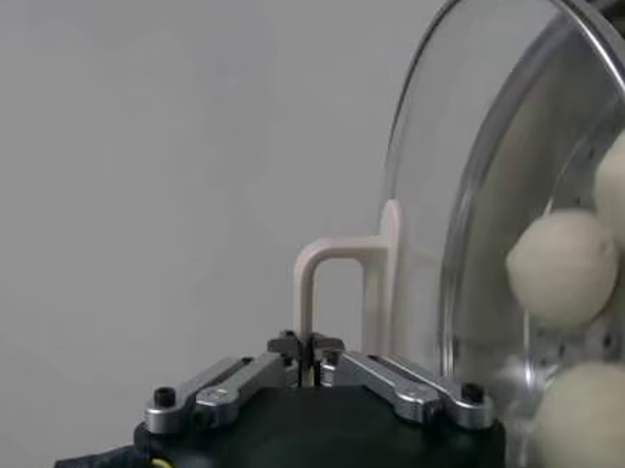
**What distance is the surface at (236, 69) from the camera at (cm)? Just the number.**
53

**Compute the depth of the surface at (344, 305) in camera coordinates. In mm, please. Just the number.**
574

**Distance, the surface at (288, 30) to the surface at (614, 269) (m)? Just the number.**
0.40

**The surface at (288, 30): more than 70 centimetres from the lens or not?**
no

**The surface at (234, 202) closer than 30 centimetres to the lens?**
no

